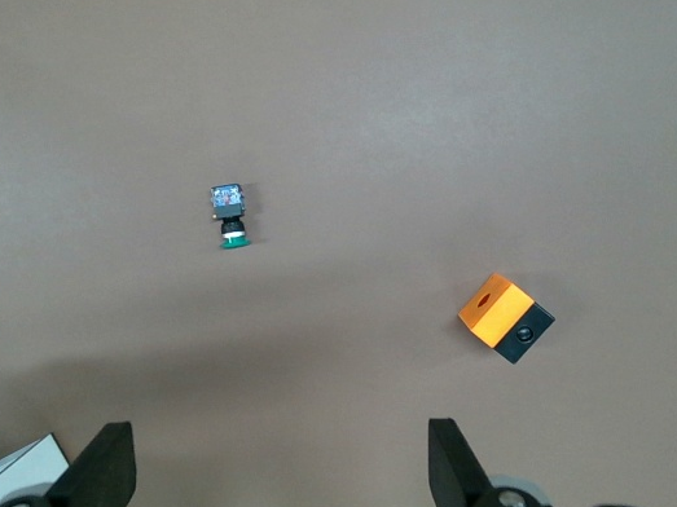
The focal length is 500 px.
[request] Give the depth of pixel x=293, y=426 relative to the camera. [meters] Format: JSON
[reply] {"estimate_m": 0.684}
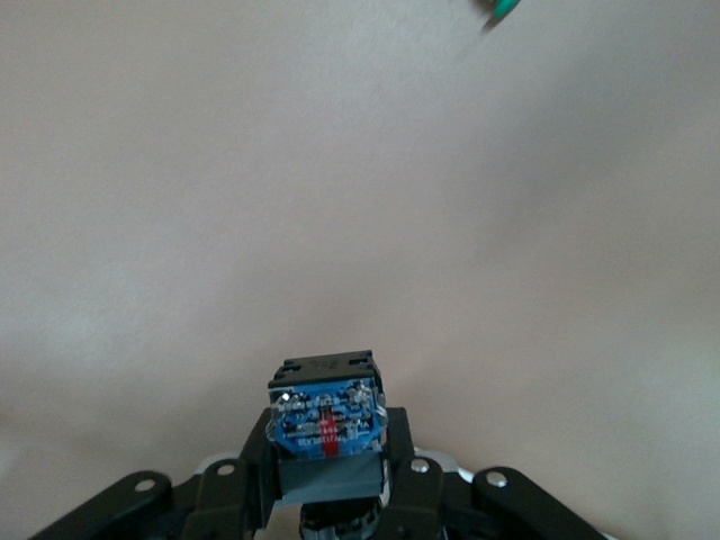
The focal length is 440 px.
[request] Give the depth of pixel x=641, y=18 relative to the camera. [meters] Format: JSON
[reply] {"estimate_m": 0.351}
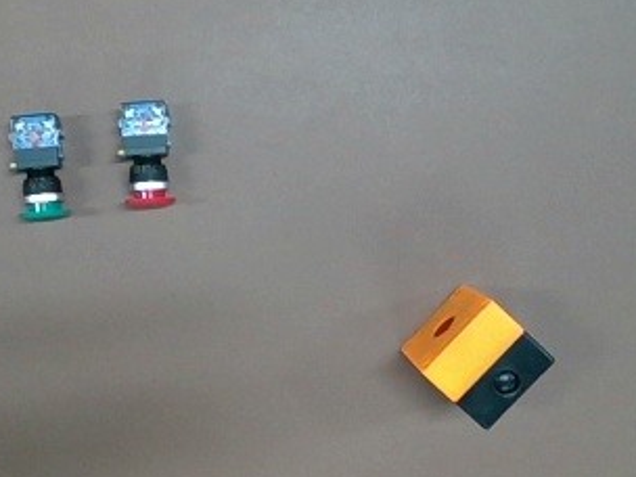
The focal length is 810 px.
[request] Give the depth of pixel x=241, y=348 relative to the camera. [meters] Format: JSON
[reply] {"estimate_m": 0.647}
